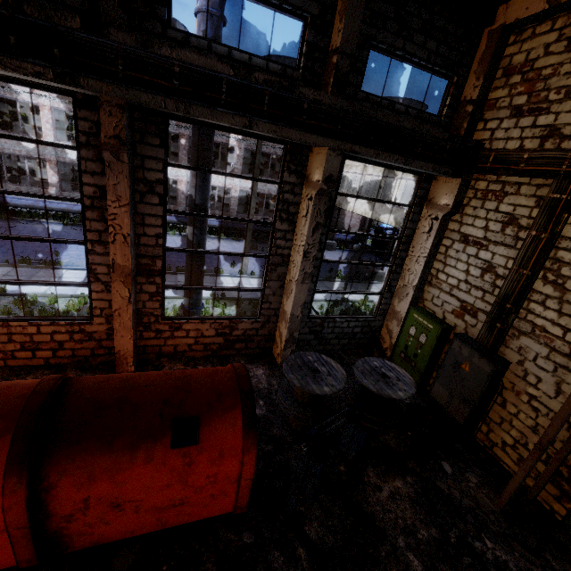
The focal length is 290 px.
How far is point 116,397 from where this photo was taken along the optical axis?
440 cm

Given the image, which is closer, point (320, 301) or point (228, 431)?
point (228, 431)

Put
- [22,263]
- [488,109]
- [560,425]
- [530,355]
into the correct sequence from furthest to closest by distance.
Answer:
1. [22,263]
2. [488,109]
3. [530,355]
4. [560,425]

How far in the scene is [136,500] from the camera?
4.22 metres

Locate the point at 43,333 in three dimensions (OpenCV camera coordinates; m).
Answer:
(-6.07, 1.20, 7.16)

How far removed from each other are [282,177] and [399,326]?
21.3 feet

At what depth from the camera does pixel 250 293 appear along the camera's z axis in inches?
599

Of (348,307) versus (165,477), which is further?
(348,307)

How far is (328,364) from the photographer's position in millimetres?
7312

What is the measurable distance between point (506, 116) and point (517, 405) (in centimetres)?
732

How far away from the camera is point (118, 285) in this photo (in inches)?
256

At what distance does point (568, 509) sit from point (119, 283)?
10.8 m

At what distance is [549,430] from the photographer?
525 cm

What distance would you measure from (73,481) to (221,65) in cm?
709

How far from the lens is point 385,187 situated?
51125 mm

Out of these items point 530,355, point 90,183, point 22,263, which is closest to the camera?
point 90,183

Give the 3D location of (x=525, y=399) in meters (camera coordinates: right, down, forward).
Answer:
(5.71, 2.71, 6.80)

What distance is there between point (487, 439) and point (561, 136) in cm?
754

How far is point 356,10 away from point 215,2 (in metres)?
3.15

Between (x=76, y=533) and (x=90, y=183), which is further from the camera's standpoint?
(x=90, y=183)

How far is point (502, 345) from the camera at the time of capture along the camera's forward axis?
24.0 ft

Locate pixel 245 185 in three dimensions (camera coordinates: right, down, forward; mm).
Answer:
(-3607, -9119, 25938)

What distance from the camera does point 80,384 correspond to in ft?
14.8
